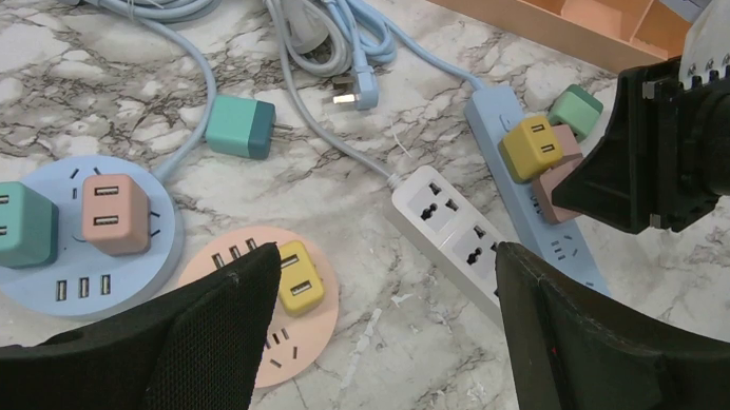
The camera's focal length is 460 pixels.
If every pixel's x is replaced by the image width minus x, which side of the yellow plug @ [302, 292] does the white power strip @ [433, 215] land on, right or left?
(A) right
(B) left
B

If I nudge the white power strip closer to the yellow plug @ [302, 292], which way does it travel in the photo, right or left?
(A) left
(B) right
A

